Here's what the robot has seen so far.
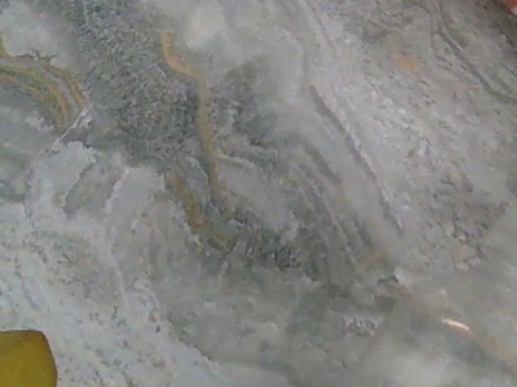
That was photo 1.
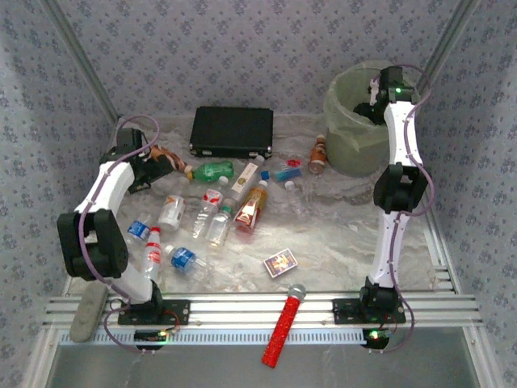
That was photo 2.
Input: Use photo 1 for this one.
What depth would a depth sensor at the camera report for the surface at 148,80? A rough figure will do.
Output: ~196 mm
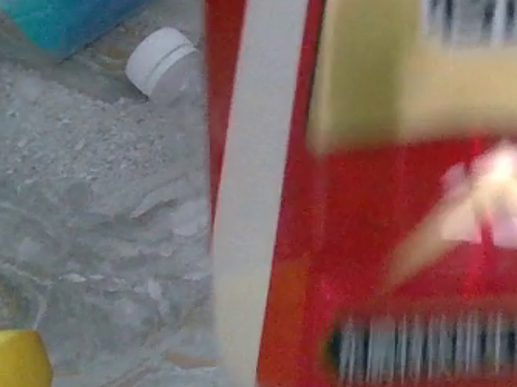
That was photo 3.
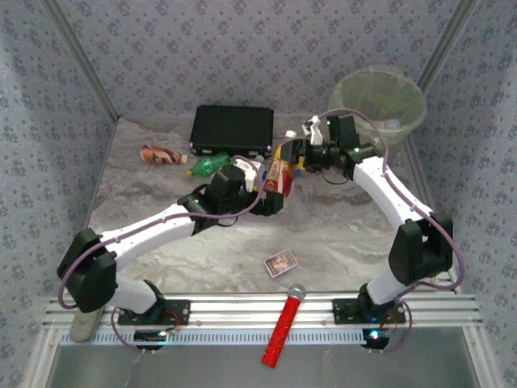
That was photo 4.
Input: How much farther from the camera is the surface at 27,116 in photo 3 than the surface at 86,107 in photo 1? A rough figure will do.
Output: 81 mm
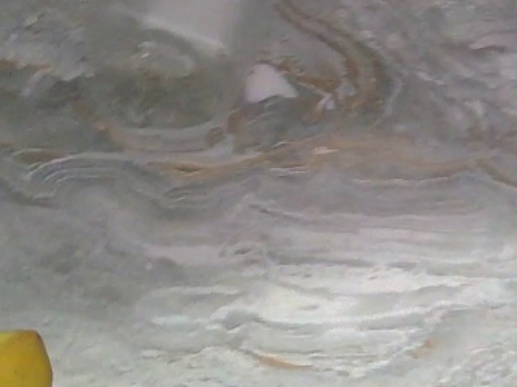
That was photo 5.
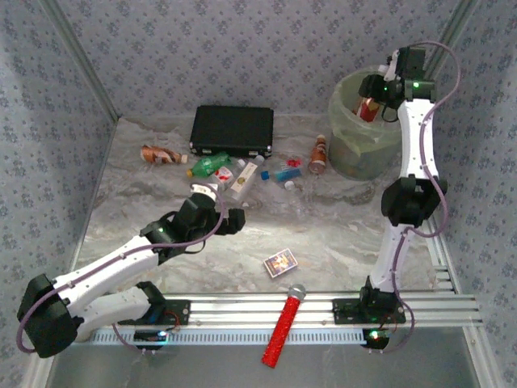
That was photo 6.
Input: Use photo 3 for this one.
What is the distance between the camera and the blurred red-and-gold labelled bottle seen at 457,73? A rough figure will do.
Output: ~58 mm
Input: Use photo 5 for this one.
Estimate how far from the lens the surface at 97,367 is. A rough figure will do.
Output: ~221 mm
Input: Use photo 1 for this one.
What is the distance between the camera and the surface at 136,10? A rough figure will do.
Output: ~193 mm
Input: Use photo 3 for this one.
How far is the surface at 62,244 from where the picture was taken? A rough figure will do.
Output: ~264 mm
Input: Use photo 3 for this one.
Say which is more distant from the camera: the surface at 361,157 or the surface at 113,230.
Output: the surface at 113,230
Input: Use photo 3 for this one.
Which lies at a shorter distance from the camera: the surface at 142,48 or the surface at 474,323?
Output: the surface at 474,323
